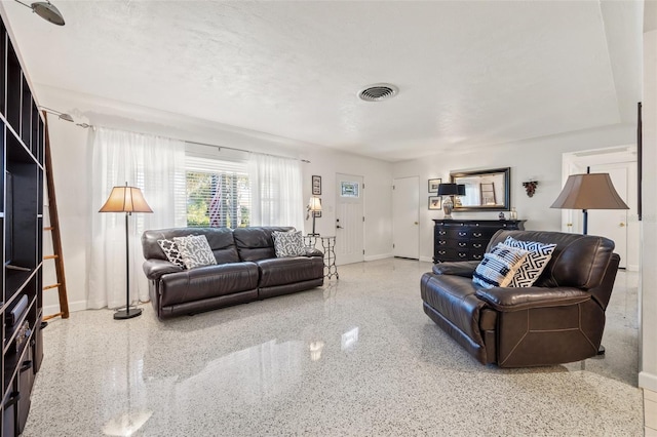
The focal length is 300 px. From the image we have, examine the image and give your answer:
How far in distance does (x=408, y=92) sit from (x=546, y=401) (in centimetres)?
284

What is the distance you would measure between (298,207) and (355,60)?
9.95ft

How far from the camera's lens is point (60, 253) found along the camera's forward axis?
308cm

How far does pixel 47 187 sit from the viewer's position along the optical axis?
3074 millimetres

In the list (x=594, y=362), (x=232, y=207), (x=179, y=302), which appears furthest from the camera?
(x=232, y=207)

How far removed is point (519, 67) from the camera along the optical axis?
264cm

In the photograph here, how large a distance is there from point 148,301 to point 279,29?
338 centimetres

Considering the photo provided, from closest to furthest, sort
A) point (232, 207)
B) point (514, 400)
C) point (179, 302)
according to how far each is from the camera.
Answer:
1. point (514, 400)
2. point (179, 302)
3. point (232, 207)

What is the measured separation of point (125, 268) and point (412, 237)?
5.42 meters

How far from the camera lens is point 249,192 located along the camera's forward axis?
471cm

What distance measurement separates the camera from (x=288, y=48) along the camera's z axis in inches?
92.6

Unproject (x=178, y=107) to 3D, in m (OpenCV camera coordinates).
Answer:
(-1.85, -1.37, 3.65)

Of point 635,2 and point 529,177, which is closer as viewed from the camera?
point 635,2

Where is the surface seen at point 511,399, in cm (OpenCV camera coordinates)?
(104, 103, 169)

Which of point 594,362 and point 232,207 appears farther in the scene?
point 232,207

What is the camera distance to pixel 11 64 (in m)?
1.44

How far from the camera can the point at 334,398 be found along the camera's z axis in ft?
5.60

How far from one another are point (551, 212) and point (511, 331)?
394 centimetres

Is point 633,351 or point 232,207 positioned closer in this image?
point 633,351

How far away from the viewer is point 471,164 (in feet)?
19.2

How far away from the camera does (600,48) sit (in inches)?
92.6

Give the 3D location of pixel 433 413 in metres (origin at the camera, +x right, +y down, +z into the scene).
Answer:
(0.56, 1.04, 1.58)

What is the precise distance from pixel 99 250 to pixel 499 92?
4775mm
